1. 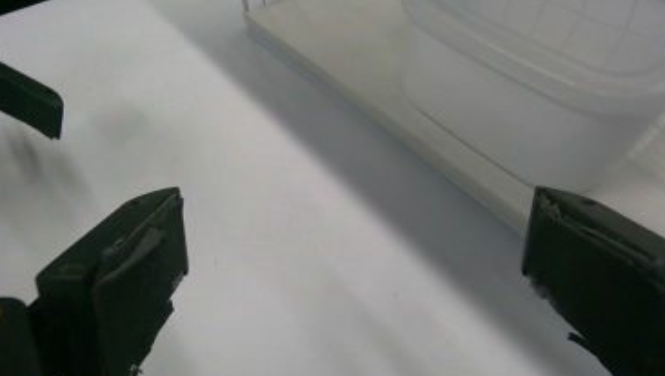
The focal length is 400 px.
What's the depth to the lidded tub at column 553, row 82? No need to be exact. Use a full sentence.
The image puts the lidded tub at column 553, row 82 at a depth of 15 cm.
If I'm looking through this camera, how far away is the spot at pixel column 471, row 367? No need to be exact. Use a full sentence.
Measured from the camera, the spot at pixel column 471, row 367 is 16 cm away.
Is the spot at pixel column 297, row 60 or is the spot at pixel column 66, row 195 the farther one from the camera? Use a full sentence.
Measured from the camera, the farther of the spot at pixel column 297, row 60 and the spot at pixel column 66, row 195 is the spot at pixel column 297, row 60.
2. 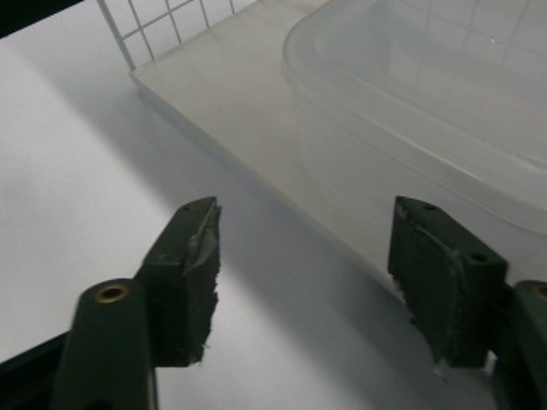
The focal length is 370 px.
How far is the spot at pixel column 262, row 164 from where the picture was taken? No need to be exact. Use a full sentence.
The estimated depth of the spot at pixel column 262, row 164 from the camera is 19 cm.
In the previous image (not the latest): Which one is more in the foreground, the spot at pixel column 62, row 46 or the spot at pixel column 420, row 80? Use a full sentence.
Out of the spot at pixel column 62, row 46 and the spot at pixel column 420, row 80, closest to the camera is the spot at pixel column 420, row 80.
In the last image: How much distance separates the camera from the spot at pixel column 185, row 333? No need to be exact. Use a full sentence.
The range from the camera to the spot at pixel column 185, row 333 is 7 cm.
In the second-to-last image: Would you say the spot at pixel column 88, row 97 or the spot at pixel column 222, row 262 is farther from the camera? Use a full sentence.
Of the spot at pixel column 88, row 97 and the spot at pixel column 222, row 262, the one with the larger depth is the spot at pixel column 88, row 97.
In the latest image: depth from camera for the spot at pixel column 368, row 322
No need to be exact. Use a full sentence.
Along the camera's viewing axis, the spot at pixel column 368, row 322 is 15 cm out.
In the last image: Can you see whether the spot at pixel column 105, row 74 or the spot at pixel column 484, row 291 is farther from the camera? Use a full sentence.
Of the spot at pixel column 105, row 74 and the spot at pixel column 484, row 291, the one with the larger depth is the spot at pixel column 105, row 74.
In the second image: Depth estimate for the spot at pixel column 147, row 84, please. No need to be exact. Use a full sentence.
Measured from the camera, the spot at pixel column 147, row 84 is 24 cm away.
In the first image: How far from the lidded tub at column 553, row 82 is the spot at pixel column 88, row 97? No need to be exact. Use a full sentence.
Measured in 3D, the distance from the spot at pixel column 88, row 97 to the lidded tub at column 553, row 82 is 28 cm.
